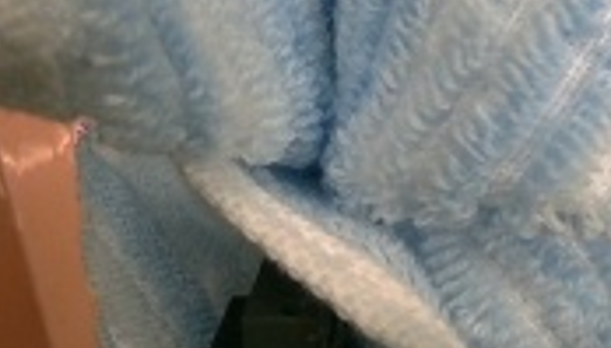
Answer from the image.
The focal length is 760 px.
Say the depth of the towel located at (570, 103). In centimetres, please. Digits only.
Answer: 7.5
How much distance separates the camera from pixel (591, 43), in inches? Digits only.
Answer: 2.9
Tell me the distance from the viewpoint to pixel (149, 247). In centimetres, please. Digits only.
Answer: 10.2
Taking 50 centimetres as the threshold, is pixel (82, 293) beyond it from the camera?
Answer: No
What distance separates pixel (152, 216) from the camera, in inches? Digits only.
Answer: 4.0
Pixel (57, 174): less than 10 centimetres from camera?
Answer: No
